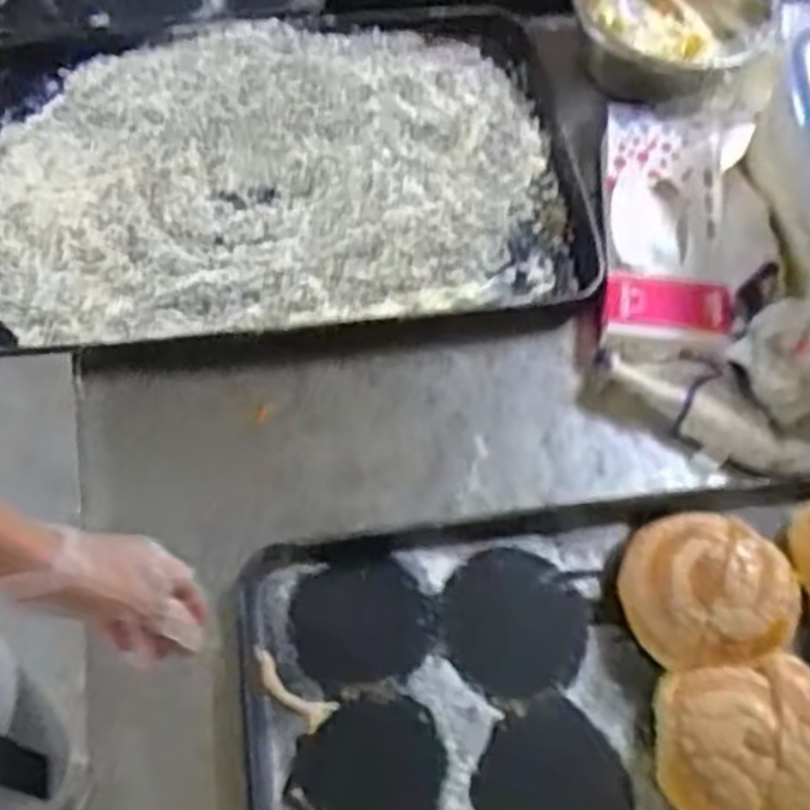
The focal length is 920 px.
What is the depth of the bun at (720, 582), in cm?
70.9
